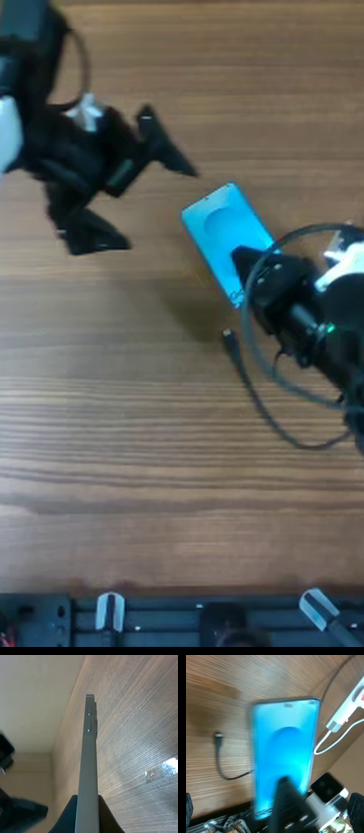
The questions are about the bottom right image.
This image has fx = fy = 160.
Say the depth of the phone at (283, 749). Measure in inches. Maybe 6.2 inches.
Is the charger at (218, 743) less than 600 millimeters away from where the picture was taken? yes
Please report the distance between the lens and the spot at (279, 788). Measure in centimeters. It's roughly 17.5 centimeters from the lens.
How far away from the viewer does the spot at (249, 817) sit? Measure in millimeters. 518 millimeters, roughly.
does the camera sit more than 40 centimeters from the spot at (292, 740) no
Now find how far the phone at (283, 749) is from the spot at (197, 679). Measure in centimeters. I get 13.2 centimeters.
